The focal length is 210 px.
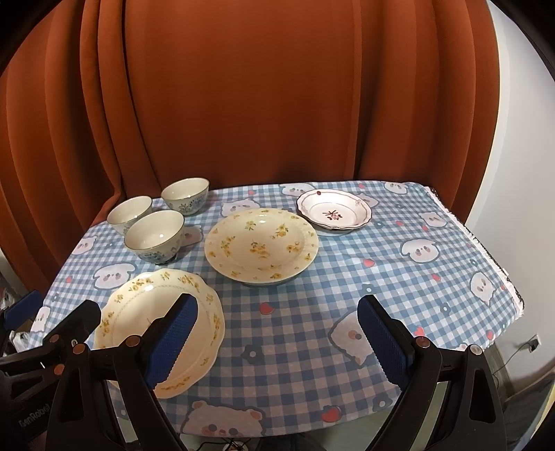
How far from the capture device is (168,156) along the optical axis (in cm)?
51.8

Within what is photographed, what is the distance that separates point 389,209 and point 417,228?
0.332ft

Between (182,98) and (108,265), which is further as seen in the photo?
(182,98)

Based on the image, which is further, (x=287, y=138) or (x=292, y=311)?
(x=287, y=138)

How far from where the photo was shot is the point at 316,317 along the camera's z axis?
294 millimetres

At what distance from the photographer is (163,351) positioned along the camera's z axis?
7.2 cm

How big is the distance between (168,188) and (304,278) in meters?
0.409

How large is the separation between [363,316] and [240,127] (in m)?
0.533

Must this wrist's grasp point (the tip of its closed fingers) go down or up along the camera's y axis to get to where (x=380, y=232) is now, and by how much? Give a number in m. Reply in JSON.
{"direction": "up", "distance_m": 0.048}

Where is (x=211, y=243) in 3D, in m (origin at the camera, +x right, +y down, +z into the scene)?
(-0.117, 0.009, 0.376)

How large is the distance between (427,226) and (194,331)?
585 millimetres

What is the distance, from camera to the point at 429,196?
583mm

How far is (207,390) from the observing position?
8.11 inches

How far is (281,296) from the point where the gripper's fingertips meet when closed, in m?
0.204

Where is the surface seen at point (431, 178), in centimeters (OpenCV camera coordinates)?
(57.0, -21.9, 60.6)

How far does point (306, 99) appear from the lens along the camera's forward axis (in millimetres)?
458

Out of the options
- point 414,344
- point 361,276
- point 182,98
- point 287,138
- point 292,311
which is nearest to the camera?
point 414,344

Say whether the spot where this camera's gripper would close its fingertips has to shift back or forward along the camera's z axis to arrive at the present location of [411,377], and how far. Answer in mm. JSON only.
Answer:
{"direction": "back", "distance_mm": 77}

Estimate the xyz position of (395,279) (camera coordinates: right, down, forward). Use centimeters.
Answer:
(22.0, 7.7, 34.1)

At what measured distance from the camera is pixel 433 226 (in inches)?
18.42

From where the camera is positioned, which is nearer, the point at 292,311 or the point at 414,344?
the point at 414,344

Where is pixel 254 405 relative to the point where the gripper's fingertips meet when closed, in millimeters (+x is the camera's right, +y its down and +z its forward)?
(-26, 162, 65)

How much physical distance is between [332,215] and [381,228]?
124 mm

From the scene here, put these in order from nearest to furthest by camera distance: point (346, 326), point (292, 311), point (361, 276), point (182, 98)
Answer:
1. point (346, 326)
2. point (292, 311)
3. point (361, 276)
4. point (182, 98)

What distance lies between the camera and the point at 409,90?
0.432 metres

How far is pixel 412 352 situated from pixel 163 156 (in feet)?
2.120

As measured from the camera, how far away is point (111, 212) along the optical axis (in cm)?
41.2
